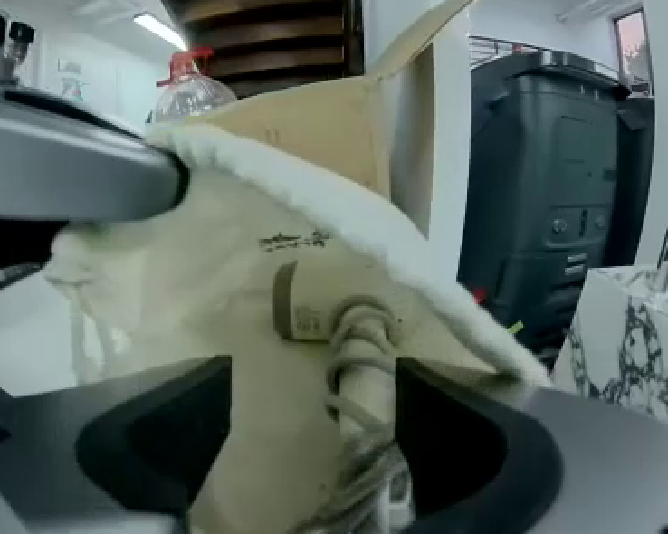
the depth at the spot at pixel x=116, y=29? Roughly 1765 millimetres.
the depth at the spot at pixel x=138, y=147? Roughly 65 millimetres.
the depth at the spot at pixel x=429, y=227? Roughly 686 millimetres.
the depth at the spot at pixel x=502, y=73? Roughly 601 millimetres.
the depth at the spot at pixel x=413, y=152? Roughly 744 millimetres.
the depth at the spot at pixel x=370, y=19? Roughly 1375 millimetres.
